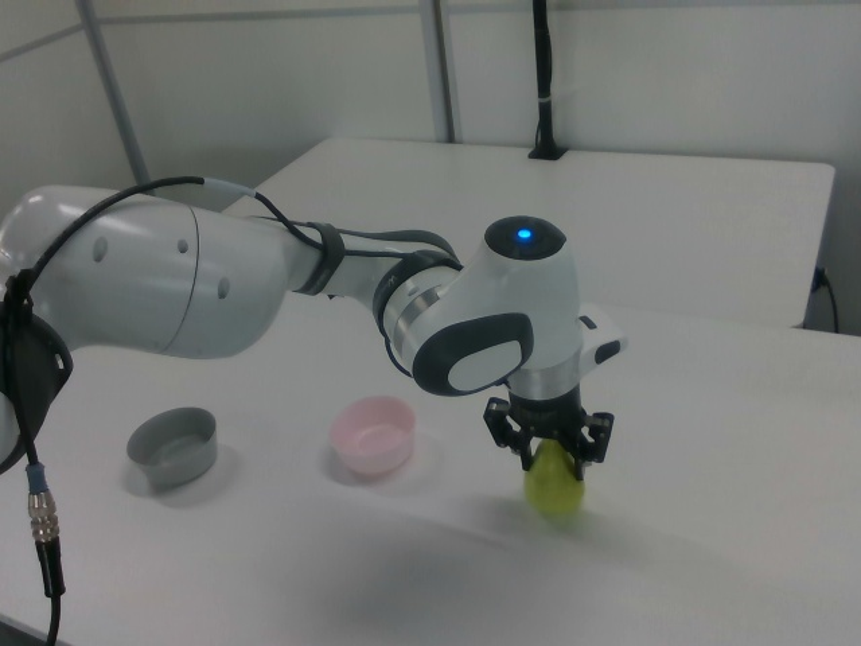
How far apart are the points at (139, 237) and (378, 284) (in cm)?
26.8
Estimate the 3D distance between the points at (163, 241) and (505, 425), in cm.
50.4
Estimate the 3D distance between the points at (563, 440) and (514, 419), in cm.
5.6
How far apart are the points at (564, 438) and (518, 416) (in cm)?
6.2
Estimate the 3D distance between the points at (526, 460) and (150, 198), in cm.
54.6
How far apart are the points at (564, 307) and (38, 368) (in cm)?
42.5
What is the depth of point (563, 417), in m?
0.832
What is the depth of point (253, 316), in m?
0.580
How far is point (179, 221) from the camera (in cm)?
55.8
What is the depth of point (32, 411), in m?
0.486
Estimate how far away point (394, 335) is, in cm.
73.1
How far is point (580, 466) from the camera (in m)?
0.915
